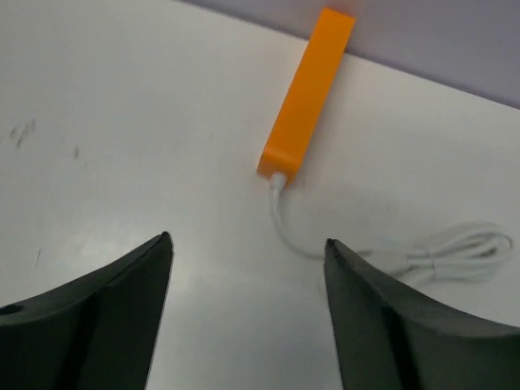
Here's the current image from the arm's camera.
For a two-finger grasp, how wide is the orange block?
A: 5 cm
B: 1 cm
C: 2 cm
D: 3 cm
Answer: D
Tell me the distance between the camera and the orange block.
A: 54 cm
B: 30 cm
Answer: B
